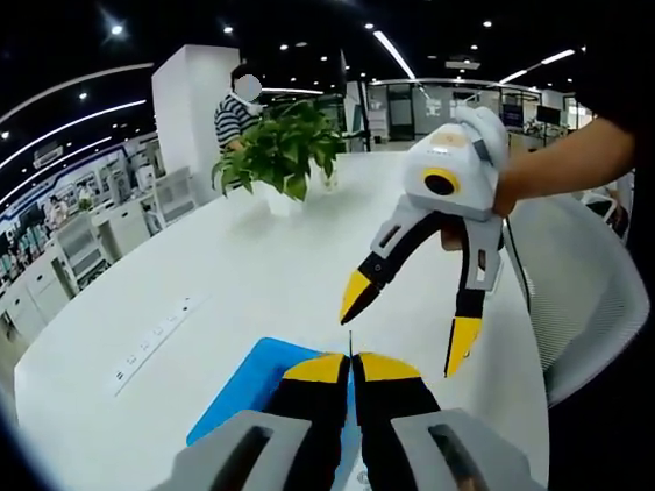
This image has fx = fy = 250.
Which is nearer to the camera, would you say: the spot at pixel column 286, row 232 or the spot at pixel column 339, row 173?
A. the spot at pixel column 339, row 173 B. the spot at pixel column 286, row 232
B.
Which is nearer to the camera, would you say: the spot at pixel column 190, row 92 or the spot at pixel column 482, row 272?
A. the spot at pixel column 190, row 92 B. the spot at pixel column 482, row 272
B.
Which is nearer to the camera, would you say: the spot at pixel column 258, row 229 or the spot at pixel column 379, row 317?
A. the spot at pixel column 258, row 229 B. the spot at pixel column 379, row 317
B.
Can you tell how far the spot at pixel column 405, row 306 is from the camera?
A. 0.100 m B. 0.188 m C. 0.354 m
C.
How far does the spot at pixel column 190, row 92 sit from the spot at pixel column 405, row 306?
A. 6.905 m B. 3.372 m
B.
